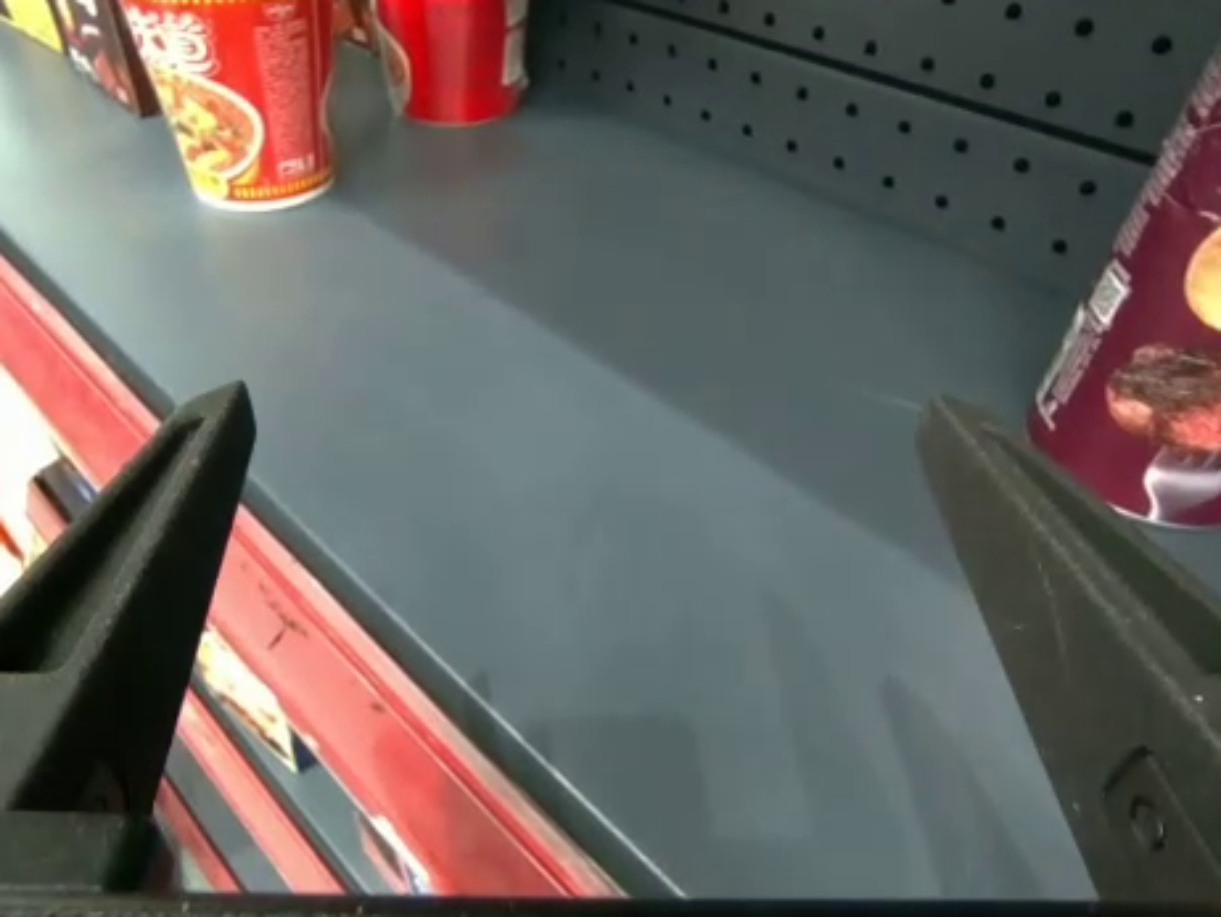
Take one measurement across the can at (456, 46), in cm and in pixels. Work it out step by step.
Actual size ≈ 7.5 cm
Edges: (379, 46), (521, 46)
Apparent size = 521 - 379 = 142 px
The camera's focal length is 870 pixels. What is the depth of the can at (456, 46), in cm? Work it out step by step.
Depth = focal length × actual size / apparent size = 870 × 7.5 / 142 = 46.0 cm
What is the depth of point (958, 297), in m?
0.353
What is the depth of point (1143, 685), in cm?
7.8
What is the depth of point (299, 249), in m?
0.371
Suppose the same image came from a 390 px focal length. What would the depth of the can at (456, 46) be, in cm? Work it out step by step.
Depth = focal length × actual size / apparent size = 390 × 7.5 / 142 = 20.6 cm
